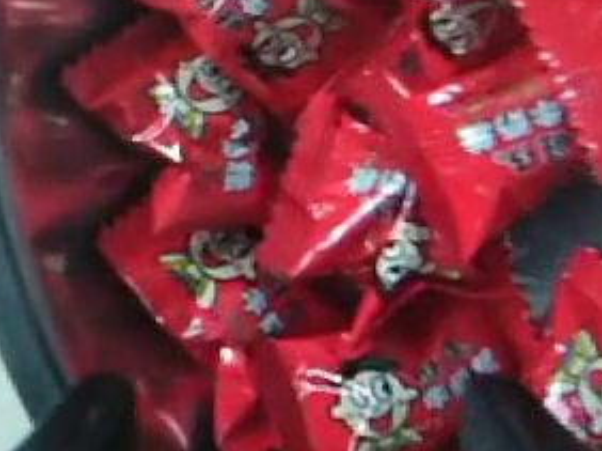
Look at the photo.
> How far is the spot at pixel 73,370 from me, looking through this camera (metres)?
0.150 metres
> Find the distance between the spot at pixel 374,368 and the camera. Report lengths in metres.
0.155 metres
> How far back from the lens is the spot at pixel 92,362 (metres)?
0.152 metres
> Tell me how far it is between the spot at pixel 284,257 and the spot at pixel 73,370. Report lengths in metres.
0.034 metres
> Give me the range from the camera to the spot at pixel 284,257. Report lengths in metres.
0.150 metres
